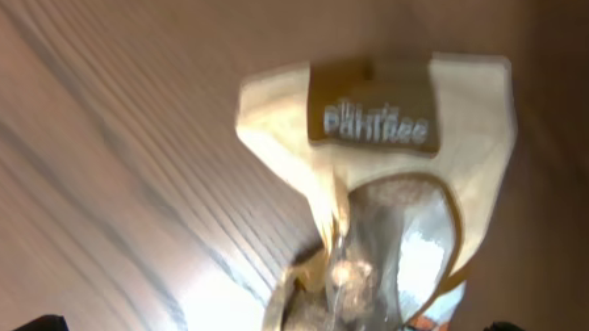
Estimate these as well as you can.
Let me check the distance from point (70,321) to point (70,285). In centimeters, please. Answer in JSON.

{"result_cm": 2.6}

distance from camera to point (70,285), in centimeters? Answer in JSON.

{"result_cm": 29.0}

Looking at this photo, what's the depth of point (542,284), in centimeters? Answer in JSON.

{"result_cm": 25.4}

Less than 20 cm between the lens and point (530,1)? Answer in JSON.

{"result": false}

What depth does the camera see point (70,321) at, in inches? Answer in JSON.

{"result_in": 11.4}

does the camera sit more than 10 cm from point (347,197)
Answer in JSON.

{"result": true}

